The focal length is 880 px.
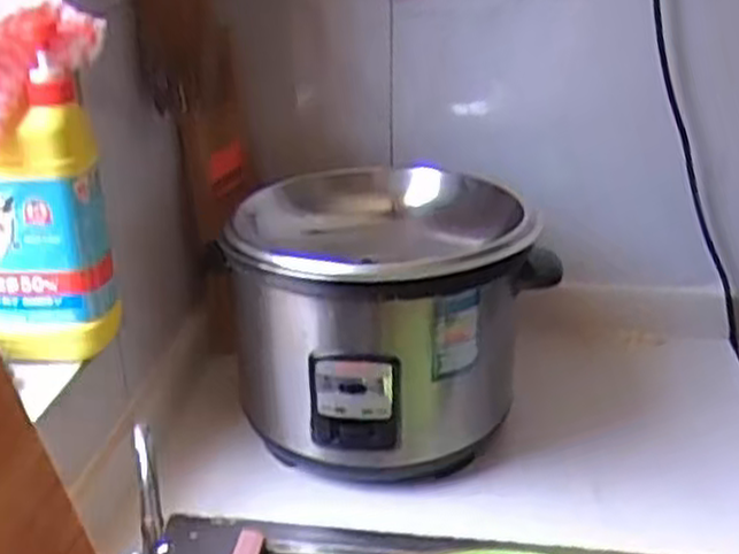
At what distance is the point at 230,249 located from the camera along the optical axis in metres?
0.727

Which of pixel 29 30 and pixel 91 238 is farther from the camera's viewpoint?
pixel 91 238

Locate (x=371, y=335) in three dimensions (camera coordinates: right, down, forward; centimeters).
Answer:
(0.2, 4.6, 69.9)

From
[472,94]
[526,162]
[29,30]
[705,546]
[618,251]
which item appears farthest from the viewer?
[618,251]

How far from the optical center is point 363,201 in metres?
0.885

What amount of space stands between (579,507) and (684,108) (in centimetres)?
41.1

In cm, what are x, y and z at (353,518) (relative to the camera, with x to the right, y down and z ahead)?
(-1.5, 22.0, 80.1)

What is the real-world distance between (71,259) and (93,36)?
17.6 centimetres

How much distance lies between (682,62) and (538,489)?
1.449 feet

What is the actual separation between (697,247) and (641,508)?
790 millimetres

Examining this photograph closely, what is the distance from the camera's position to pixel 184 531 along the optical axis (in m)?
0.741

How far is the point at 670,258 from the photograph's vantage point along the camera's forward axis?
149.5cm

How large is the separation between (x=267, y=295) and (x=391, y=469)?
0.192m

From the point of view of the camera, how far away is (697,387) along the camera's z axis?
96.2 centimetres

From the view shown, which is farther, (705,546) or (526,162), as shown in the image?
(526,162)

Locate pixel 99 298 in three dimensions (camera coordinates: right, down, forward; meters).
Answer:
(-0.220, 0.017, 0.712)

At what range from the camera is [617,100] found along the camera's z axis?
50.43 inches

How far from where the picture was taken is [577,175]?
1.348 m

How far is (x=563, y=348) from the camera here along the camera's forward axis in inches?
39.21

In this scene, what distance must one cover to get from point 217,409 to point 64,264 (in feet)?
0.998

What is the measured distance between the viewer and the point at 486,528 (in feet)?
2.625

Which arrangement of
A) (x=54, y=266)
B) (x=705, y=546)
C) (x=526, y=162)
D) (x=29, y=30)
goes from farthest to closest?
(x=526, y=162) → (x=705, y=546) → (x=54, y=266) → (x=29, y=30)

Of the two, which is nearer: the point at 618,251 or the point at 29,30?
the point at 29,30
